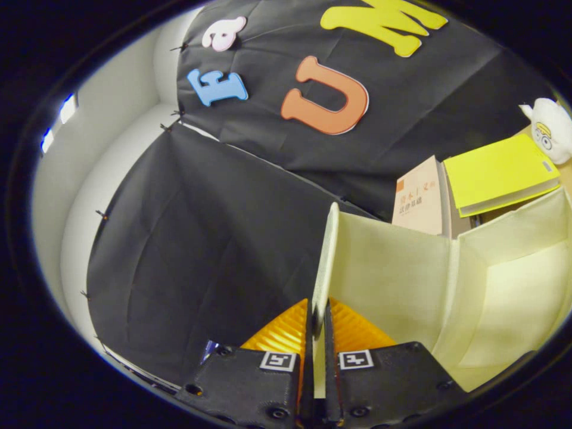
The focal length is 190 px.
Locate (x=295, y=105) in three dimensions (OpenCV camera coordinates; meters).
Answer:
(0.014, -0.457, 0.592)

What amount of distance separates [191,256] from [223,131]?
68.3 centimetres

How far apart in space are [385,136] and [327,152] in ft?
0.784

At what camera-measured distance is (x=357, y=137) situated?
58.0 centimetres

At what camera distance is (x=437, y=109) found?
1.062 ft

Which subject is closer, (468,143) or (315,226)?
(468,143)

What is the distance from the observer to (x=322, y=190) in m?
0.862

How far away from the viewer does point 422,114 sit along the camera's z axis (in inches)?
14.57

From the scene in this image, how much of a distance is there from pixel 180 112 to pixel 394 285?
132.0 cm

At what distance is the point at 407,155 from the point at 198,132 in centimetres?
101.7

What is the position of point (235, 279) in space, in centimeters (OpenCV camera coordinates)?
(-21.7, 29.7, 72.6)

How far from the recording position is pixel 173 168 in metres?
0.800

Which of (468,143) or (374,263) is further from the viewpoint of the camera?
(468,143)

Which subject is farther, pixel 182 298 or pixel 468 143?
pixel 182 298

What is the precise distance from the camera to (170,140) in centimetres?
83.8

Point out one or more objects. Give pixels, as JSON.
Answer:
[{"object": "storage box", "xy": [409, 267]}]

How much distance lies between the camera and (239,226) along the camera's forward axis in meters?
0.781

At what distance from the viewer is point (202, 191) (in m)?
0.795
